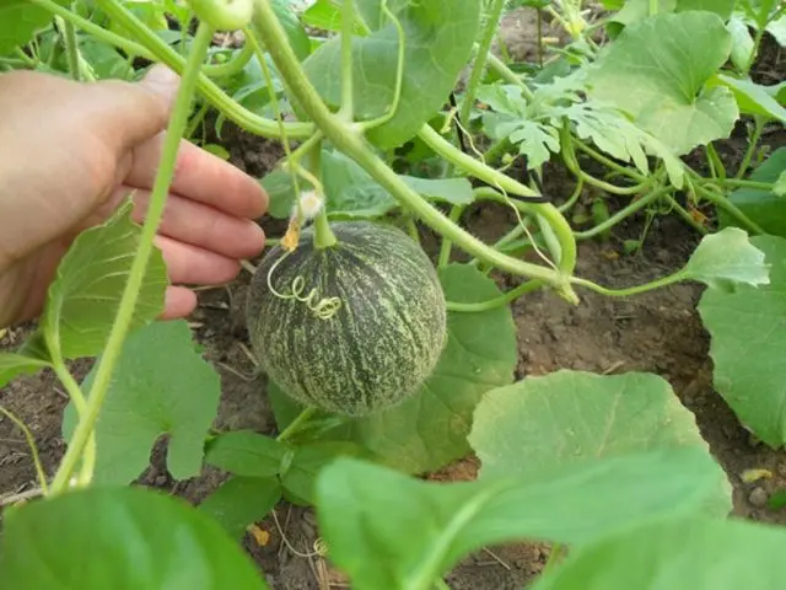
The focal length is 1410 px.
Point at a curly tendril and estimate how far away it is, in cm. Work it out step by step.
Location: (310, 299)
Edge pixels: (269, 271), (335, 314)
Size in the image = sqrt((335 - 269)**2 + (314 - 271)**2) = 79 px
Real size ~ 4.2 cm
Depth = focal length * real size / size in the image = 1410 * 4.2 / 79 = 75.0 cm
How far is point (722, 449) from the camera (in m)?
0.88
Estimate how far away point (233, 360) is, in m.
0.97
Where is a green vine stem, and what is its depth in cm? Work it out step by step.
Location: (139, 262)
Edge pixels: (62, 491), (209, 26)
Size in the image = sqrt((209 - 62)**2 + (491 - 26)**2) = 488 px
Real size ~ 19.2 cm
Depth = focal length * real size / size in the image = 1410 * 19.2 / 488 = 55.5 cm
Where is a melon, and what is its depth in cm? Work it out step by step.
Location: (351, 322)
Edge pixels: (248, 330), (445, 310)
Size in the image = sqrt((445 - 248)**2 + (330 - 310)**2) = 198 px
Real size ~ 10.5 cm
Depth = focal length * real size / size in the image = 1410 * 10.5 / 198 = 74.8 cm
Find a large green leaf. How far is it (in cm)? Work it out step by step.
Location: (585, 424)
Edge pixels: (474, 422), (698, 429)
Size in the image = sqrt((698 - 474)**2 + (429 - 422)**2) = 224 px
Real size ~ 10.7 cm
Depth = focal length * real size / size in the image = 1410 * 10.7 / 224 = 67.4 cm
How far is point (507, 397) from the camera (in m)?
0.68
